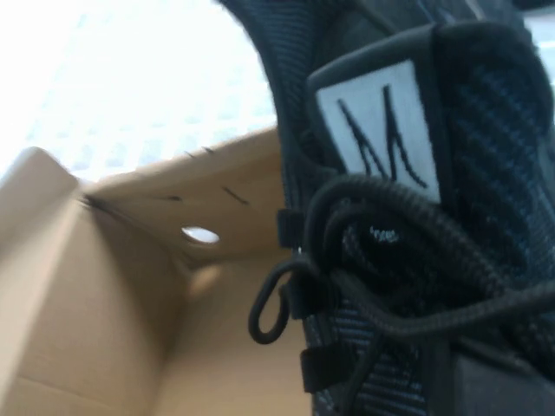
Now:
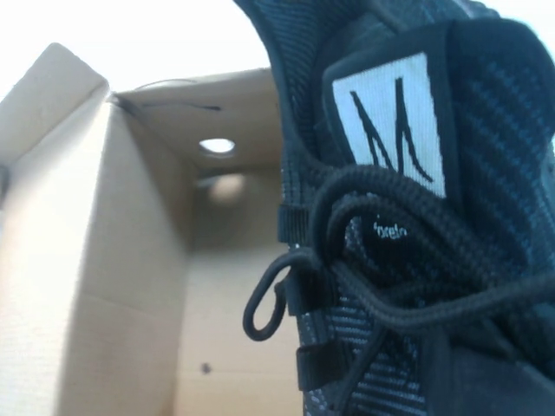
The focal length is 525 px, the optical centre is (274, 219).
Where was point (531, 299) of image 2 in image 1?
on the gripper
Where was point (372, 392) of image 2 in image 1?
moved
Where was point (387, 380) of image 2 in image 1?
moved
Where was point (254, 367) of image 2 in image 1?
out of view
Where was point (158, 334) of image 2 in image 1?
out of view
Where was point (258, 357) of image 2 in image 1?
out of view
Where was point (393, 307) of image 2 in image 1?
on the gripper
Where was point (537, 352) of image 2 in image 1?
on the gripper
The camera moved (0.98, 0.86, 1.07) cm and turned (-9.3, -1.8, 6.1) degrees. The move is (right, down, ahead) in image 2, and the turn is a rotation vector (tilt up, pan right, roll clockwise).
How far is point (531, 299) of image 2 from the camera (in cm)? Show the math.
Match in image 1: it moves with the camera, so can't triangulate
Estimated depth ≈ 8.0 cm
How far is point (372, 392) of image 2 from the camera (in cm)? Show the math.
Match in image 1: it moved, so can't triangulate
Estimated depth ≈ 11.4 cm
